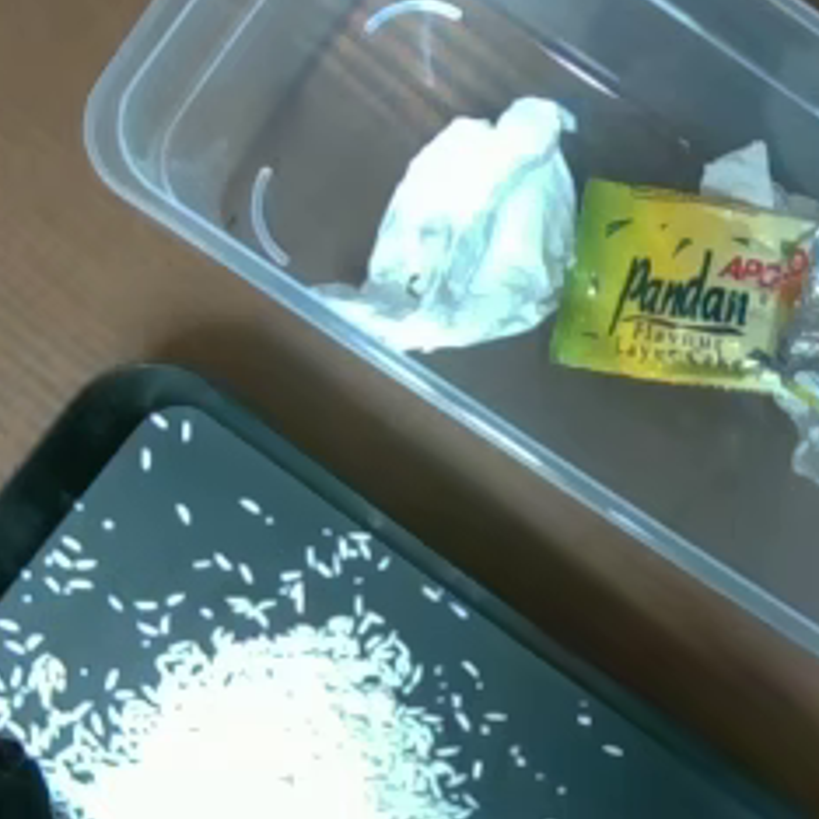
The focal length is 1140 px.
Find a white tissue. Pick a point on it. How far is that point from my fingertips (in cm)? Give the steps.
Where the fingertips would meet: at (560, 796), depth ≈ 9.5 cm
White tissue: at (474, 232), depth ≈ 32.6 cm
Ahead = object depth − fingertip depth = 32.6 − 9.5 = 23.1 cm
Right of the fingertips ≈ -2.7 cm
Down from the fingertips ≈ -8.0 cm
Straight-line distance = √(ahead² + right² + down²) = √(23.1² + (-2.7)² + (-8.0)²) = 24.6 cm
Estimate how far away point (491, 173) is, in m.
0.326
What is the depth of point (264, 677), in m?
0.343
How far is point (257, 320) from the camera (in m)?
0.354
